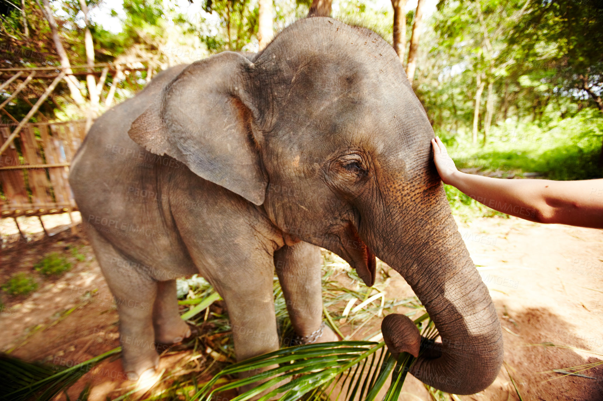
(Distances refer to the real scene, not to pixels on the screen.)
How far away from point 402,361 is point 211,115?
5.53 feet

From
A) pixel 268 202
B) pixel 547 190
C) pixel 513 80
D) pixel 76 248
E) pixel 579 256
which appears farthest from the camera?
pixel 513 80

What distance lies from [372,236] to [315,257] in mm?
1166

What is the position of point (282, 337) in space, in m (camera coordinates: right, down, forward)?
(-0.19, 1.37, 2.98)

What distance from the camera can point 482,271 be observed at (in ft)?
12.3

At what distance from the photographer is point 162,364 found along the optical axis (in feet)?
9.14

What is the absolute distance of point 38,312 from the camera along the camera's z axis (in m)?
3.94

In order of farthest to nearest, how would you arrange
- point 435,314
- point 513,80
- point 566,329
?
point 513,80 → point 566,329 → point 435,314

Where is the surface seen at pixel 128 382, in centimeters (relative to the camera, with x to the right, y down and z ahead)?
(-151, 160, 260)

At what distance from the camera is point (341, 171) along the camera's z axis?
139cm

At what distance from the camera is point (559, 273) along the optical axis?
3.57m

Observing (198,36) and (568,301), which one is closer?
(568,301)

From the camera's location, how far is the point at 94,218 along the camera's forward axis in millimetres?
2172

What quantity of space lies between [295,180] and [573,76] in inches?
727

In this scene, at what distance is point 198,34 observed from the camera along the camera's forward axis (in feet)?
27.5

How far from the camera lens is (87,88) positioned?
277 inches

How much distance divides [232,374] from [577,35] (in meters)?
10.1

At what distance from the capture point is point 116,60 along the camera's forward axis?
6.38 m

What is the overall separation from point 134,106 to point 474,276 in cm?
232

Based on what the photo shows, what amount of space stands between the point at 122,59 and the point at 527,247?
859 centimetres

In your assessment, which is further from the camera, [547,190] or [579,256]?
[579,256]

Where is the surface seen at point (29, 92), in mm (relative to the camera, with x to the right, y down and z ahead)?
(-5732, -2278, 6277)

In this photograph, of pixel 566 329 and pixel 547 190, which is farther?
pixel 566 329
